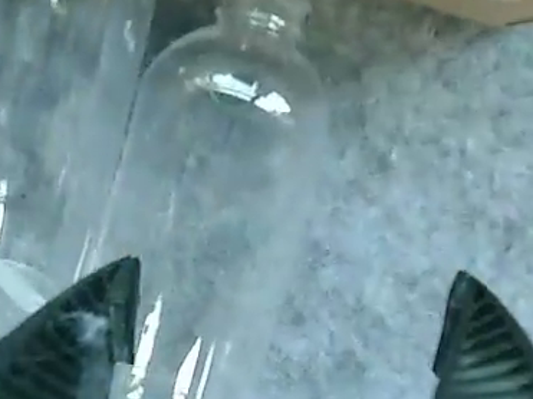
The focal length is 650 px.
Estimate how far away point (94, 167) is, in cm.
16.0
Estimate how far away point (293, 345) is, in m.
0.161
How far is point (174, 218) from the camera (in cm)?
16.0
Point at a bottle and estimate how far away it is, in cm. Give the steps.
Position in the image: (211, 197)
Opposite edges: (109, 210), (299, 261)
Size in the image = √((299 - 109)² + (261 - 210)²) = 197 px
Real size ≈ 4.9 cm
Depth = focal length · real size / size in the image = 650 · 4.9 / 197 = 16.2 cm
